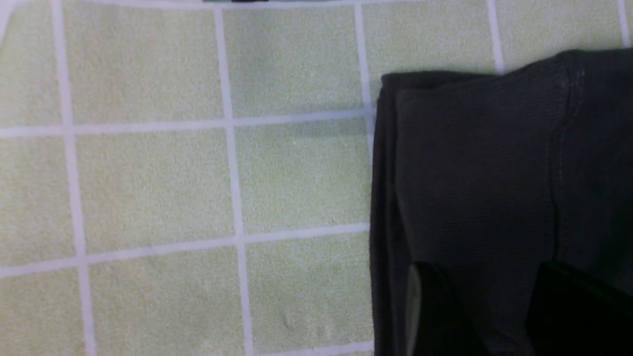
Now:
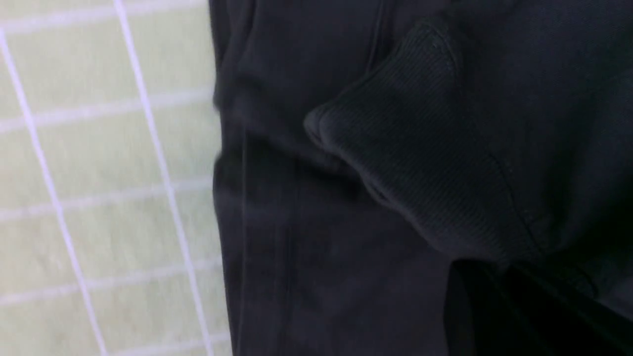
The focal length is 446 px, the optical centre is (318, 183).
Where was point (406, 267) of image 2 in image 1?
out of view
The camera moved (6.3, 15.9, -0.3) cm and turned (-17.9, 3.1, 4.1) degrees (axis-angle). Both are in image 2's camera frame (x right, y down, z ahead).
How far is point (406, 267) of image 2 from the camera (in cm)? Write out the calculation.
Match in image 1: out of view, so can't triangulate
Depth ≈ 21.1 cm
